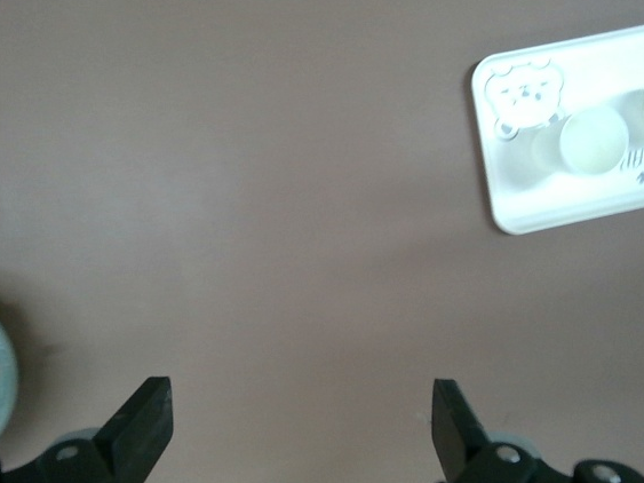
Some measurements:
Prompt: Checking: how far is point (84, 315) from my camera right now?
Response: 54.8 cm

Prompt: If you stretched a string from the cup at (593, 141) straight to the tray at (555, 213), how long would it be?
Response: 10.8 cm

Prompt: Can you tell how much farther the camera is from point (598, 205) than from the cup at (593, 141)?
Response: 8.1 cm

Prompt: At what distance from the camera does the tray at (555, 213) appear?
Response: 55.8 cm

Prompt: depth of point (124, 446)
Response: 11.9 cm

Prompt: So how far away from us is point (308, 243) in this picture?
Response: 55.1 cm

